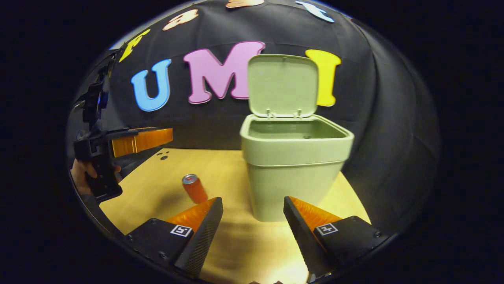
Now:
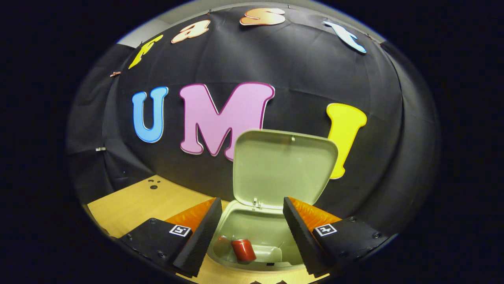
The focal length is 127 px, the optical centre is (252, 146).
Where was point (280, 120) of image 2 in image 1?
hidden
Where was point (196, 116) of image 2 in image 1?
[202, 71]
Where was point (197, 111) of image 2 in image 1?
[203, 67]
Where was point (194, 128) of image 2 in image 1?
[201, 81]
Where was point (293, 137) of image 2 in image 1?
[285, 56]
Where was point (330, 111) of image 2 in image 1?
[309, 53]
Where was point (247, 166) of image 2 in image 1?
[258, 80]
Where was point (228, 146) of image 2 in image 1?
[233, 87]
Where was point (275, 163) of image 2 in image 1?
[277, 76]
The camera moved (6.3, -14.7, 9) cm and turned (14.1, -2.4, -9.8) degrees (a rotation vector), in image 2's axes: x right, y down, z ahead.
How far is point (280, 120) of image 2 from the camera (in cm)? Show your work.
In image 1: hidden, so can't triangulate
Estimated depth ≈ 36.8 cm
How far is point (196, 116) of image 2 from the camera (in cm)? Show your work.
In image 1: (202, 71)
Lens distortion: too large to triangulate
Estimated depth ≈ 41.9 cm
